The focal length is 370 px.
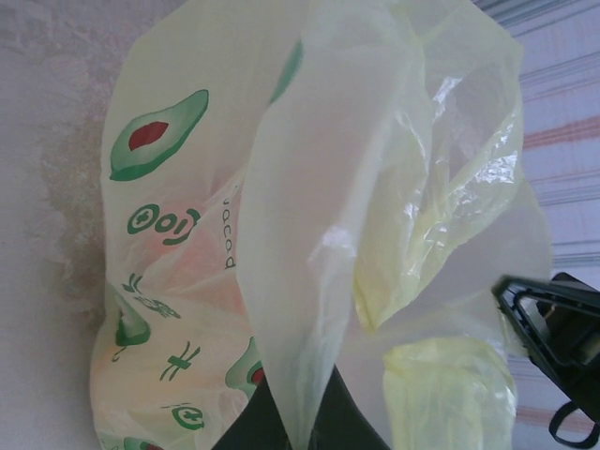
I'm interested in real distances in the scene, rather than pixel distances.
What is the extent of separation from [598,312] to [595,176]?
0.516 metres

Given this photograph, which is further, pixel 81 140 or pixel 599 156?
pixel 599 156

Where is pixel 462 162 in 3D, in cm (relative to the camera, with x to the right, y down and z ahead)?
(7.7, -2.8, 16.8)

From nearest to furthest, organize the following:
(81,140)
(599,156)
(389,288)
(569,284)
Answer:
(389,288), (569,284), (81,140), (599,156)

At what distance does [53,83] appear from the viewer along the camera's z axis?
27.4cm

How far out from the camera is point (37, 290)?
0.245m

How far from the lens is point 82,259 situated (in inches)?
10.77

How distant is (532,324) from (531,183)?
1.704 ft

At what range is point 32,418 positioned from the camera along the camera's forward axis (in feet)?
0.762

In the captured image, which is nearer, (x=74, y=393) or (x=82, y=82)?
(x=74, y=393)

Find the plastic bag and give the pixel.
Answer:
(310, 206)

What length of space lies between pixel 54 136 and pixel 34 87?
0.118 ft

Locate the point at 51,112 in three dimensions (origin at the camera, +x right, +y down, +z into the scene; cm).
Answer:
(-18.3, -8.3, 27.0)

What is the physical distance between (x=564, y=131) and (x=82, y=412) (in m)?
0.777

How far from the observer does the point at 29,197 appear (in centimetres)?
25.2

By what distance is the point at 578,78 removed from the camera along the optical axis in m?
0.606

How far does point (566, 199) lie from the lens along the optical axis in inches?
24.98

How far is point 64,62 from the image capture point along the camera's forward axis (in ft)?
0.924
